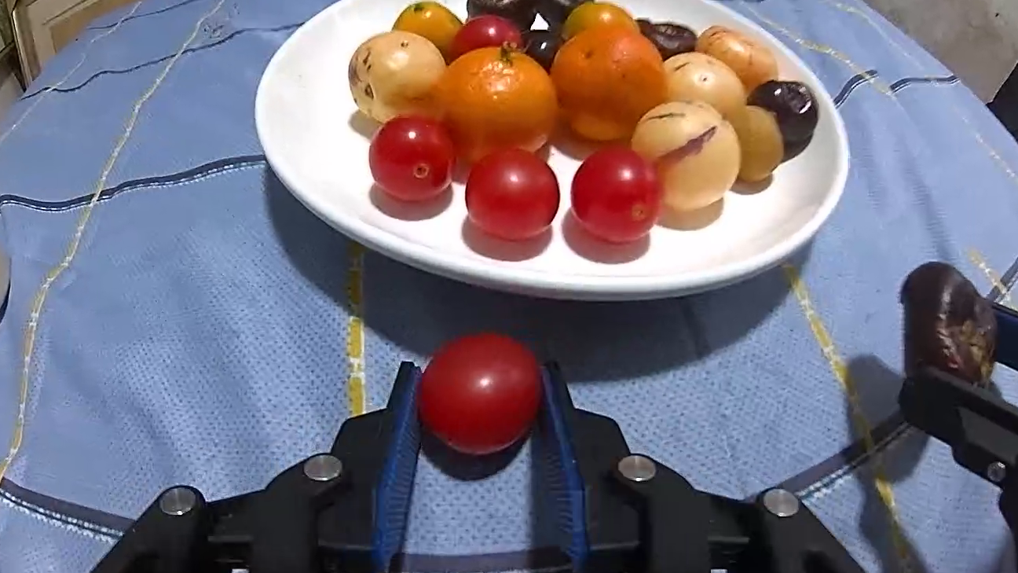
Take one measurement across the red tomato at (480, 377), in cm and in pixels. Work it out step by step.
Real size ~ 3.0 cm
Edge pixels: (480, 333), (480, 456)
Size in the image = 456 - 333 = 123 px
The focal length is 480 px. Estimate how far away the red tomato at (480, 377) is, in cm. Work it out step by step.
Depth = focal length * real size / size in the image = 480 * 3.0 / 123 = 11.7 cm
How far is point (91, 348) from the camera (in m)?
0.141
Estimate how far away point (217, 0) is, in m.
0.382
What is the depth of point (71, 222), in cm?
18.8
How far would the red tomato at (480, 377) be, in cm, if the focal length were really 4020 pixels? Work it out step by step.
Depth = focal length * real size / size in the image = 4020 * 3.0 / 123 = 98.0 cm
